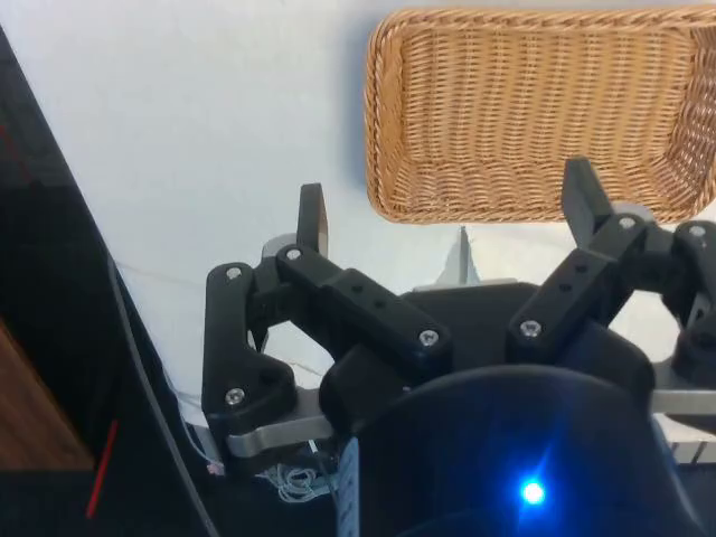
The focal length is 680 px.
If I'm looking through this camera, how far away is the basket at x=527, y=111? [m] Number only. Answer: 0.587
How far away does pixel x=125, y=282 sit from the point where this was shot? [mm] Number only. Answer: 770
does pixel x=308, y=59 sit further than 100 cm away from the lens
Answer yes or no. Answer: No
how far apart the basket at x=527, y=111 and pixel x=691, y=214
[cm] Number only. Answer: 17.0
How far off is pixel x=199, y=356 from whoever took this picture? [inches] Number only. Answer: 34.1
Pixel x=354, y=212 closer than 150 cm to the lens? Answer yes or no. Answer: Yes
